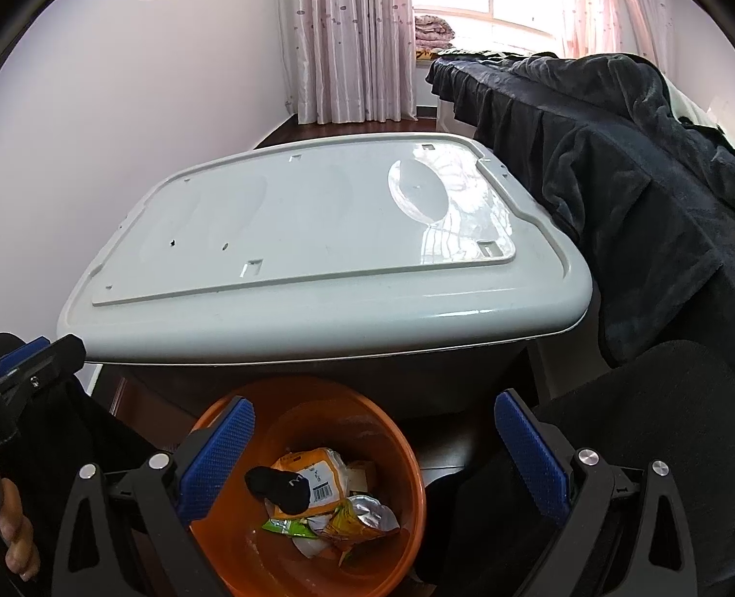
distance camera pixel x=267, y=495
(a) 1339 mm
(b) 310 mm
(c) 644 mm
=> b
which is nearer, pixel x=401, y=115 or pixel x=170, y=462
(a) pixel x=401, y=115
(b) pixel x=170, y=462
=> b
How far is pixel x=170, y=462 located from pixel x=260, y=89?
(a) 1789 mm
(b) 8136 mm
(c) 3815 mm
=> a
